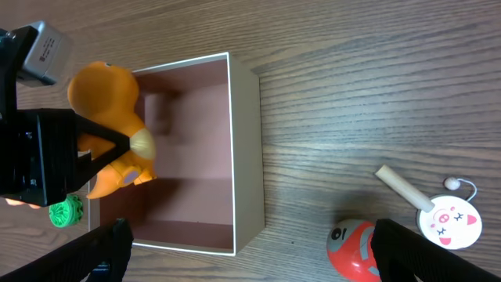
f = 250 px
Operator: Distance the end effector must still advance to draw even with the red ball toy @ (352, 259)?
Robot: around 3.4 in
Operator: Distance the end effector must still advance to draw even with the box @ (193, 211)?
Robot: around 8.1 in
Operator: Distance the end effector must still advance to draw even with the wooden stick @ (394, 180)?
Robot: around 5.6 in
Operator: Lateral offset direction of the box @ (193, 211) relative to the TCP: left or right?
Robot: left
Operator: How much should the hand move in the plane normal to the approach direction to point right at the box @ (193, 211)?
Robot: left 3.0 in / down 6.5 in
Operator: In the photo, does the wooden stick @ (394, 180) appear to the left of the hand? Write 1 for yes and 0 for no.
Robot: 0
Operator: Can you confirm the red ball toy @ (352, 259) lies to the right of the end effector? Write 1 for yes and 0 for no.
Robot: 1
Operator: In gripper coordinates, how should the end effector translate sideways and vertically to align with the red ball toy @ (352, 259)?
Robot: right 3.6 in / down 4.6 in
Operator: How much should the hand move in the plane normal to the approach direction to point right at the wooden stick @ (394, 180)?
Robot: right 5.7 in / down 2.8 in
